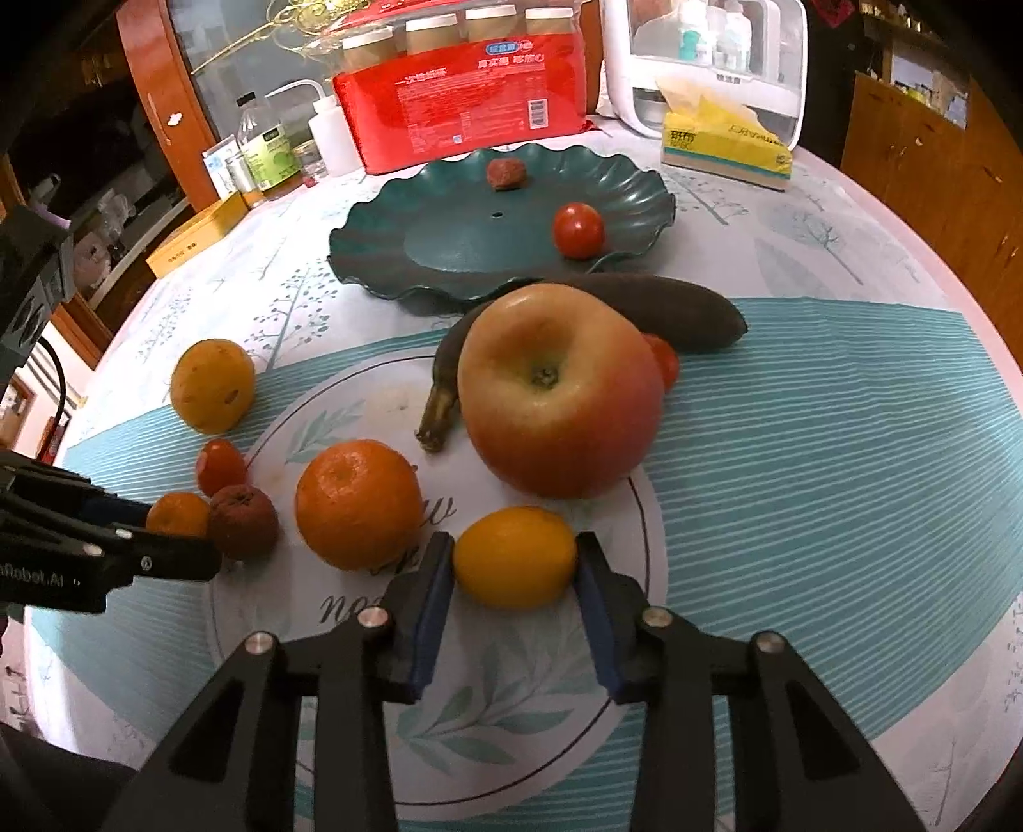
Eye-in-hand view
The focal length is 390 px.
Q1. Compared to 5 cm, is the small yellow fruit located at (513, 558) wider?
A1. No

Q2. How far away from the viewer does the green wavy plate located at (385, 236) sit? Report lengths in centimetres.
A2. 25.3 cm, roughly.

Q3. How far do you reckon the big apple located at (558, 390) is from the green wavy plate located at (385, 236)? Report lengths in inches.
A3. About 9.0 in, straight-line.

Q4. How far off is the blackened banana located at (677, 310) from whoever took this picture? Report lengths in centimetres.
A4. Maybe 15.0 cm.

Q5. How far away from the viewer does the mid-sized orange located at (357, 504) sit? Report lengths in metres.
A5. The mid-sized orange located at (357, 504) sits about 0.111 m away.

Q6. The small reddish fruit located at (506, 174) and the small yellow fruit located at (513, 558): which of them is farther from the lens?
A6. The small reddish fruit lies farther out.

